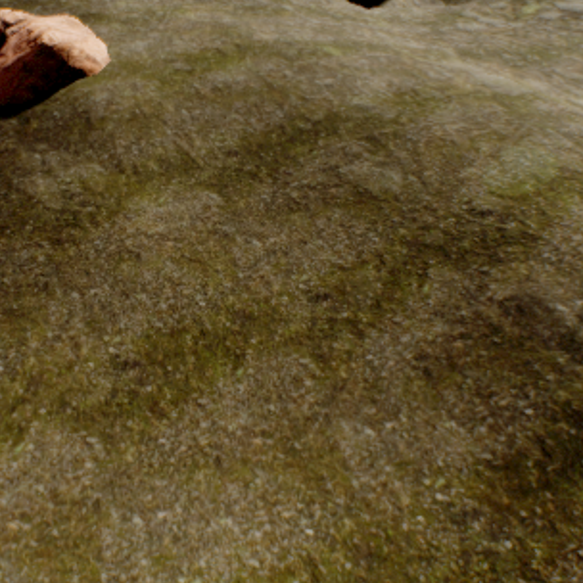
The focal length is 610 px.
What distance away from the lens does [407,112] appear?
480 inches

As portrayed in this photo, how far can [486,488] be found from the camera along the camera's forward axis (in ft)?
25.6

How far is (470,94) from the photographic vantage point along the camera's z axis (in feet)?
42.4

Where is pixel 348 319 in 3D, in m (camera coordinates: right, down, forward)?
(0.74, 0.34, 9.27)

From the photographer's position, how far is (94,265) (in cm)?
933

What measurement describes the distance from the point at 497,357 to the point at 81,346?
5.60m

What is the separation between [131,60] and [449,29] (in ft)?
32.7

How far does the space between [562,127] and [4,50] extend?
38.5 ft

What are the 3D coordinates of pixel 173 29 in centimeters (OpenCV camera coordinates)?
(-293, -652, 1427)

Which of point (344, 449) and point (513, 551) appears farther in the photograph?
point (344, 449)

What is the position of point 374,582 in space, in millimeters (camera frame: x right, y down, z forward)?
(772, 2949, 7102)

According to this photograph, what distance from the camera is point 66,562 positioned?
6.71 m

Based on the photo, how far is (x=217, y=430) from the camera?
8034 mm

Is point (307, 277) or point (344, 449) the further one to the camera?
point (307, 277)

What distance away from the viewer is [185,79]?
40.8 feet

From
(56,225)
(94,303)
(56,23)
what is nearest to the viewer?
(94,303)

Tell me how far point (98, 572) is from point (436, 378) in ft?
15.6

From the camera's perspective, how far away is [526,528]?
24.7ft

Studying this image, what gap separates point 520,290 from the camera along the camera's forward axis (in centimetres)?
928

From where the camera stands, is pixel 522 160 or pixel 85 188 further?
pixel 522 160

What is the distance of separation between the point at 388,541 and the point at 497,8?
18200mm

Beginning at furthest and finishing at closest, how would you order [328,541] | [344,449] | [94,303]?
[94,303] → [344,449] → [328,541]

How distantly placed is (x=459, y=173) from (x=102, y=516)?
7.84 meters
